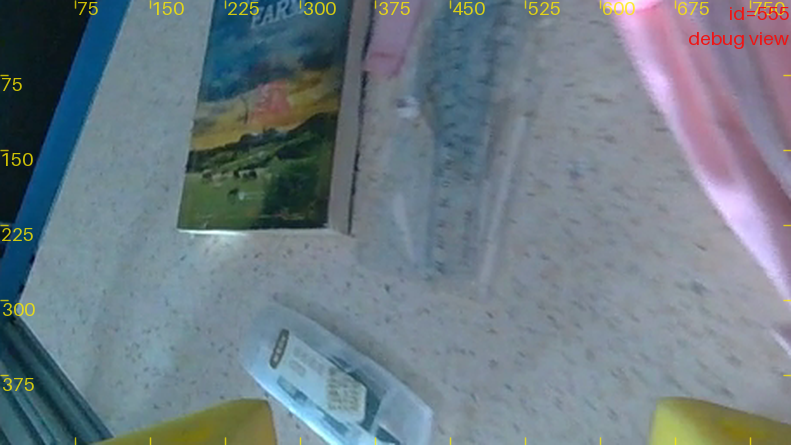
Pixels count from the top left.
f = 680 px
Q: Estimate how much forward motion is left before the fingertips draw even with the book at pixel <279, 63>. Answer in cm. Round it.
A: Roughly 33 cm ahead of the tips.
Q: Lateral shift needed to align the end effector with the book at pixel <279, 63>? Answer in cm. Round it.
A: Close to 11 cm left.
